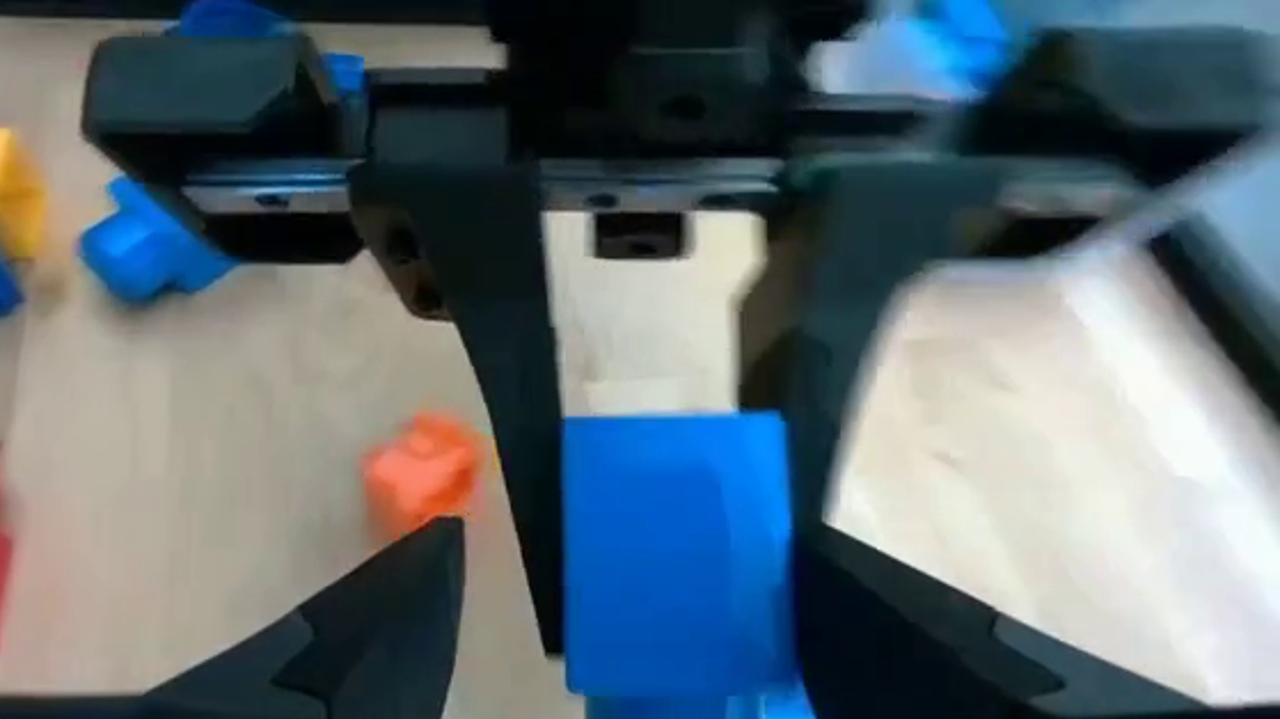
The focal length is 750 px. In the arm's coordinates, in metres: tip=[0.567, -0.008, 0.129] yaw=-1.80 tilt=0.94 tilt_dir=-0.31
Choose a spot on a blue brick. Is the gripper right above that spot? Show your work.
Blue brick: at (676, 484)
Where the gripper would land: (622, 541)
Offset right in the image ≈ 0.007 m
Offset up in the image ≈ 0.007 m
Image right, in the arm's axes = (cos(yaw), sin(yaw)) = (cos(-1.80), sin(-1.80)) = (-0.227, -0.974)
Image up, in the arm's axes = (-sin(yaw), cos(yaw)) = (0.974, -0.227)
Move = offset right * image right + offset up * image up = 0.007 * (-0.227, -0.974) + 0.007 * (0.974, -0.227) = (0.005, -0.008) m
Goal = tip + move = (0.567, -0.008) + (0.005, -0.008) = (0.572, -0.016) m
Distance to move = sqrt(0.005^2 + (-0.008)^2) = 0.009 m
Lined up (within 0.02 m)? 0.009 < 0.02, so yes
